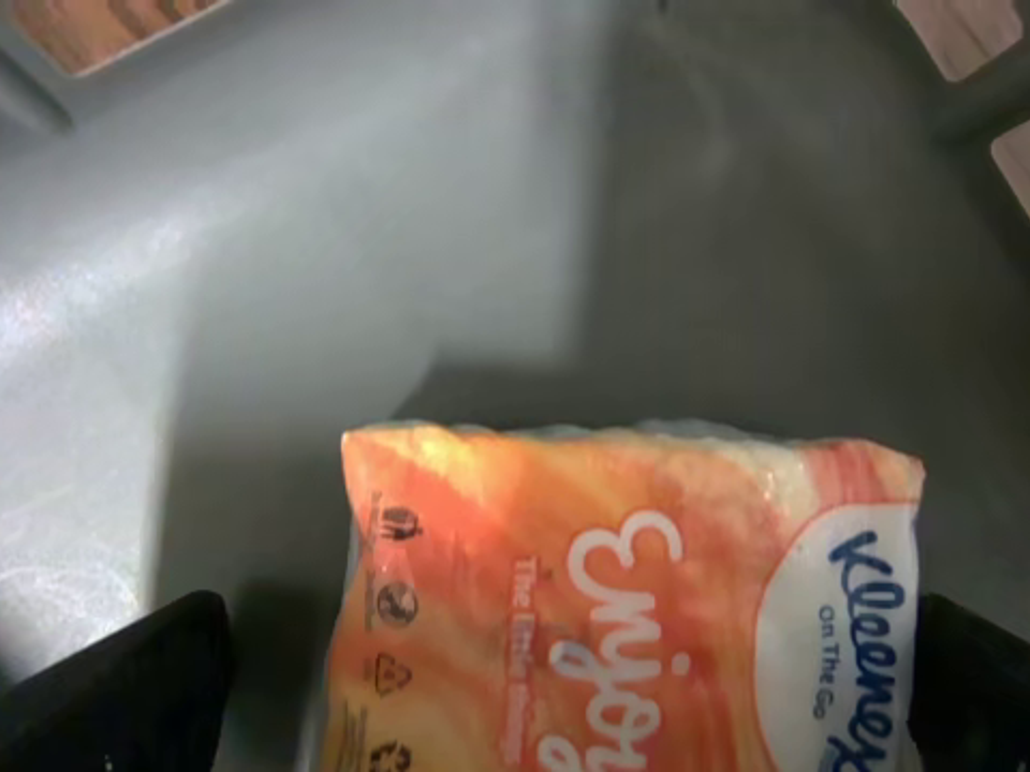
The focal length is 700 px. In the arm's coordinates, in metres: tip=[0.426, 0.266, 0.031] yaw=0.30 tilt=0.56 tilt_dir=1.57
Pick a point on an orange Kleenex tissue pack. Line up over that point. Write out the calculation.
Orange Kleenex tissue pack: pixel (616, 601)
Going straight down, the gripper lands at: (550, 633)
Gap right in the image: about 0.005 m
Gap up in the image: about 0.008 m
Image right, in the arm's axes = (cos(yaw), sin(yaw)) = (cos(0.30), sin(0.30)) = (0.955, 0.296)
Image up, in the arm's axes = (-sin(yaw), cos(yaw)) = (-0.296, 0.955)
Move = gap right * image right + gap up * image up = 0.005 * (0.955, 0.296) + 0.008 * (-0.296, 0.955) = (0.002, 0.009) m
Target = tip + move = (0.426, 0.266) + (0.002, 0.009) = (0.428, 0.275) m
Distance to move = sqrt(0.002^2 + 0.009^2) = 0.009 m
Lined up to begin with (within 0.02 m)? 0.009 < 0.02, so yes
